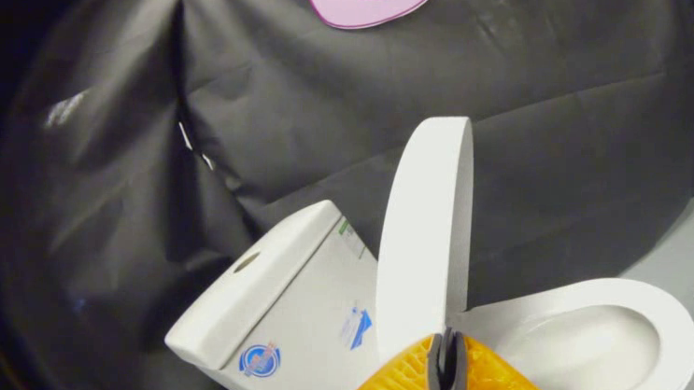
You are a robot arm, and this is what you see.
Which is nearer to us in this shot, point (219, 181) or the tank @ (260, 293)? the tank @ (260, 293)
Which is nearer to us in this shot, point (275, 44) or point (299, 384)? point (299, 384)
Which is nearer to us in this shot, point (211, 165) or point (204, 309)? point (204, 309)
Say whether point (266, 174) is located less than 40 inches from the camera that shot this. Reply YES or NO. YES
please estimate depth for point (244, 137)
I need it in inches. 26.1 inches
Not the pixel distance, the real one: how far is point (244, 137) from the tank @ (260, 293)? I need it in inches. 18.3 inches
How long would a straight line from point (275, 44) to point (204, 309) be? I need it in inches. 24.1 inches
